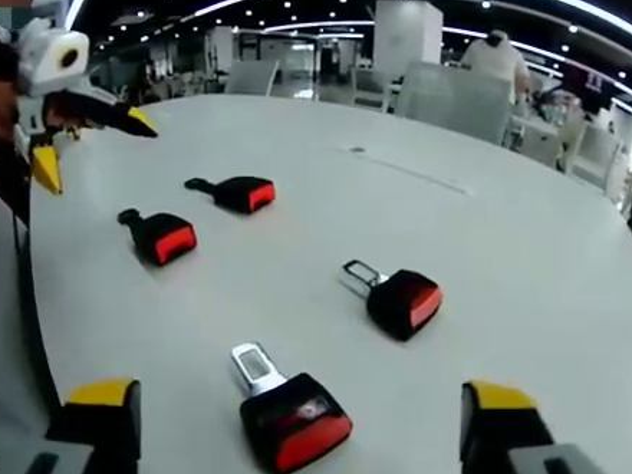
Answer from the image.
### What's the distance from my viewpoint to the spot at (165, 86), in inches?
185.9 inches

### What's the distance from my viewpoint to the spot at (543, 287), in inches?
10.7 inches

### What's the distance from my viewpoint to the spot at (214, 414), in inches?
6.0 inches

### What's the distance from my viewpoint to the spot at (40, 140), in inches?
7.0 inches

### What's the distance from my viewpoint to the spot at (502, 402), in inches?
3.1 inches

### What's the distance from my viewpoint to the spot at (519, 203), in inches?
18.7 inches

